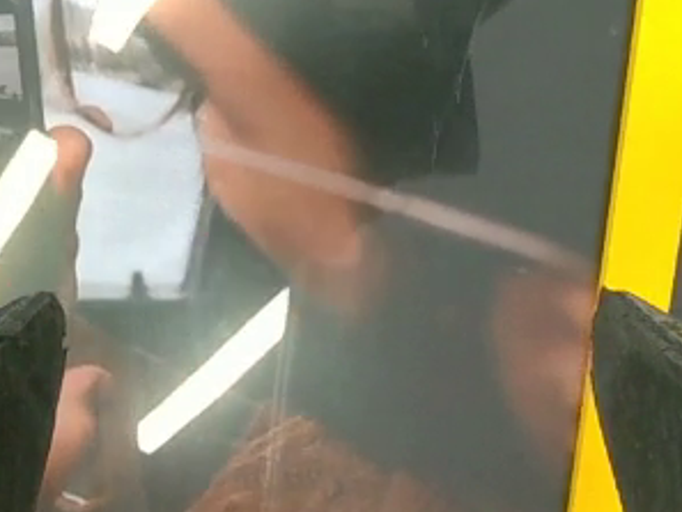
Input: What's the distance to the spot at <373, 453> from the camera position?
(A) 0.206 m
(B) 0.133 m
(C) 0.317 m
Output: C
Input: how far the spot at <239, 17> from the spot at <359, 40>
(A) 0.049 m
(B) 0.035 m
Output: B
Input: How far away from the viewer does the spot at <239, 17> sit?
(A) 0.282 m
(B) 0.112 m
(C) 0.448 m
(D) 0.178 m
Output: A
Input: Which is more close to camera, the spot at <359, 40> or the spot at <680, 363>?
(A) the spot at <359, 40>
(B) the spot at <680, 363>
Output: B
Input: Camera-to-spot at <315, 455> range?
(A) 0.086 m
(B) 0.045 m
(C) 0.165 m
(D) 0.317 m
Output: D
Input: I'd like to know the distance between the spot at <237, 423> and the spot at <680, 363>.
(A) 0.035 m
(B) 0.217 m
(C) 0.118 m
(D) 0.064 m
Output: B
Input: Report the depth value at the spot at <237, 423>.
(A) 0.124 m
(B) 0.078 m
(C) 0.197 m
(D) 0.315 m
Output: D
